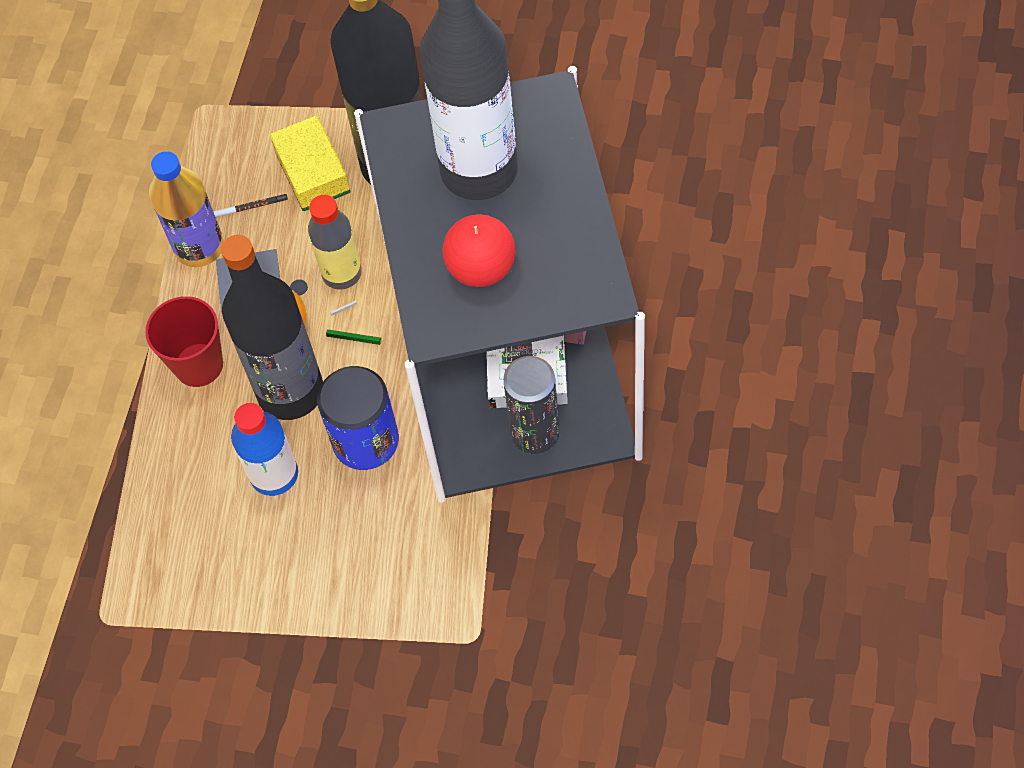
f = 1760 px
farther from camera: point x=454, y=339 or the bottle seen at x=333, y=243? the bottle seen at x=333, y=243
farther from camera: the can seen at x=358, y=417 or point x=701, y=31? point x=701, y=31
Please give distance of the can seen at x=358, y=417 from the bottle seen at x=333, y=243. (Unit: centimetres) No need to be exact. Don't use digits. twenty-two centimetres
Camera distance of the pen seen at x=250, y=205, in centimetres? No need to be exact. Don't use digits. two hundred seven centimetres
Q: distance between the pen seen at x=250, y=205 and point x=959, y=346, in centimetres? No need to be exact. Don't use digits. eighty-three centimetres
